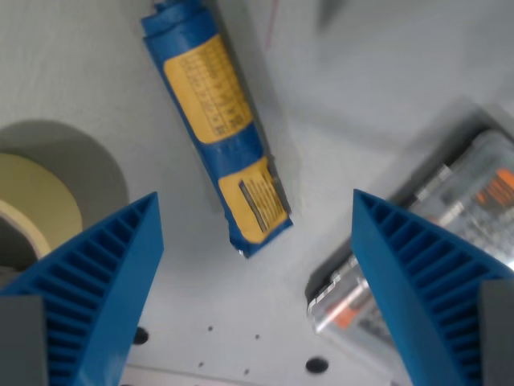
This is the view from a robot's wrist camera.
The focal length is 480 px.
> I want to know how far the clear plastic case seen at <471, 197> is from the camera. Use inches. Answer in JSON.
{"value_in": 11.6}
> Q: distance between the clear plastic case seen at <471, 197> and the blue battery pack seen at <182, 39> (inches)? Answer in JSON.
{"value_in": 7.5}
